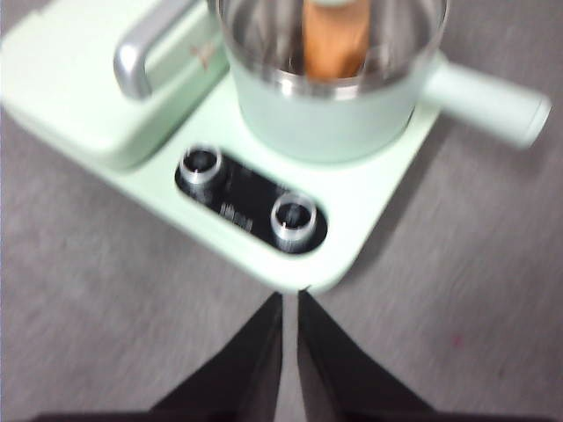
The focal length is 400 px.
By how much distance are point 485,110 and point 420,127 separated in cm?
7.1

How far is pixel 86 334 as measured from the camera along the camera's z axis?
32.8 centimetres

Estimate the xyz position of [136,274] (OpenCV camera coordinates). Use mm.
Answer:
(-133, 57, 348)

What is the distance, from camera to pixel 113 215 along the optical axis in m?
0.374

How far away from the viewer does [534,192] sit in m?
0.366

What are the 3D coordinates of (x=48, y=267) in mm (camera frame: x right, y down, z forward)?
(-213, 51, 354)

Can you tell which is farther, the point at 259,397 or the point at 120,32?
the point at 120,32

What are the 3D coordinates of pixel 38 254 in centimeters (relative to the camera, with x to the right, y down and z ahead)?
(-22.6, 4.0, 36.0)

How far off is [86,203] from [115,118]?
0.114 m

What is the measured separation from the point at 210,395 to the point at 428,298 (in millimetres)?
292

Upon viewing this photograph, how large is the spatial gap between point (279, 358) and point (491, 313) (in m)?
0.274

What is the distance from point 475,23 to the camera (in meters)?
0.461

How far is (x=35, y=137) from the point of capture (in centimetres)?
41.7

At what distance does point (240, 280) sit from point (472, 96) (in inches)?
8.96

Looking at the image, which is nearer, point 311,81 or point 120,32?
point 311,81

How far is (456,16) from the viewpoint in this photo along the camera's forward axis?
1.534 feet

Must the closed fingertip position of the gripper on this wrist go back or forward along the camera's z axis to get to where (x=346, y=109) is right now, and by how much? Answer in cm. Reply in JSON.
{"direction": "forward", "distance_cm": 13.3}

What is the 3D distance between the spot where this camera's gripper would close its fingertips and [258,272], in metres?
0.170

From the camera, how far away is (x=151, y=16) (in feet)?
0.979

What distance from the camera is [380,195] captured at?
1.015 feet

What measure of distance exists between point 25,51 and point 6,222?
0.517ft

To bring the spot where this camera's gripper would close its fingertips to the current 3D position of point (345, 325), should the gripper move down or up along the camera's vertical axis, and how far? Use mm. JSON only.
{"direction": "down", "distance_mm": 65}

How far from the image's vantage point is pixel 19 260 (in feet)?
1.175

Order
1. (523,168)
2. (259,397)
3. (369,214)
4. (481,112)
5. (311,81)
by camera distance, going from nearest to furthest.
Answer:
1. (259,397)
2. (311,81)
3. (481,112)
4. (369,214)
5. (523,168)

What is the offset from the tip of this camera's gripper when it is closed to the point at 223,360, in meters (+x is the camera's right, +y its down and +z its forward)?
(-0.015, 0.001, -0.041)

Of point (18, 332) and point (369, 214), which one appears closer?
point (369, 214)

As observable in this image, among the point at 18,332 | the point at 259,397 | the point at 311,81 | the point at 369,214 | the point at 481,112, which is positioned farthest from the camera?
the point at 18,332
